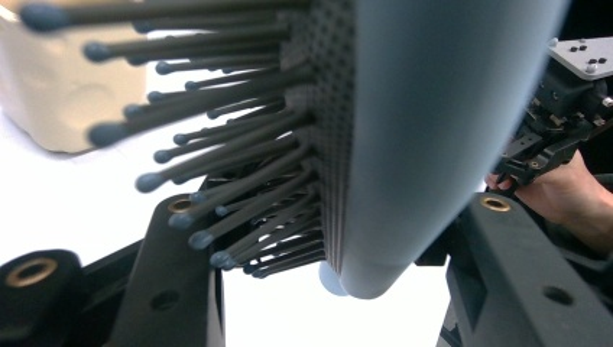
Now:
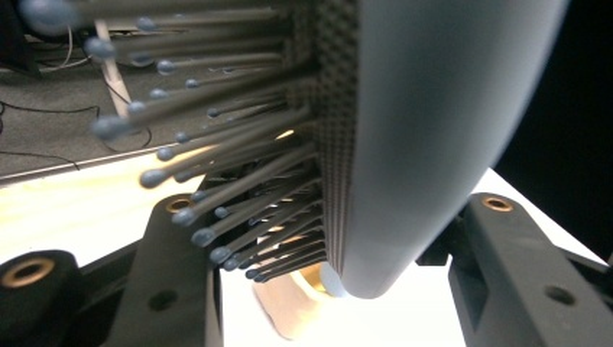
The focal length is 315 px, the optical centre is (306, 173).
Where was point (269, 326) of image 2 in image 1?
[35, 148]
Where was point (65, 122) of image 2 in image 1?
out of view
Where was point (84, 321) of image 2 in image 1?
on the gripper
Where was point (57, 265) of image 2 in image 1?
on the gripper
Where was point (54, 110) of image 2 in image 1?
out of view
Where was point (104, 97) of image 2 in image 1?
out of view
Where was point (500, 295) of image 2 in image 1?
on the gripper
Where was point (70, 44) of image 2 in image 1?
out of view
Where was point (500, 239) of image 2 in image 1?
on the gripper
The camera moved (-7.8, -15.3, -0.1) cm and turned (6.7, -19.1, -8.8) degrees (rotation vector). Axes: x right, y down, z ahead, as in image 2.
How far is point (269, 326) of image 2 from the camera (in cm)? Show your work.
Match in image 1: (35, 148)
Lens distortion: small
Corrected for the turn = (35, 148) rotated by (-6.7, 19.1, 8.8) degrees = (185, 160)
Parallax in y = 160 - 326 = -166 px
Pixels from centre = 160 - 173 = -13 px
Depth = (focal length * move down - pixels from centre * move ahead) / parallax = (315 * (-15.3) - (-13) * (-0.1)) / (-166) = (-4819.5 - 1.3) / (-166) = -4820.8 / (-166) = 29.0 cm
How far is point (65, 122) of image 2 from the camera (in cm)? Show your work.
Match in image 1: out of view, so can't triangulate
Depth by eye: about 124.3 cm
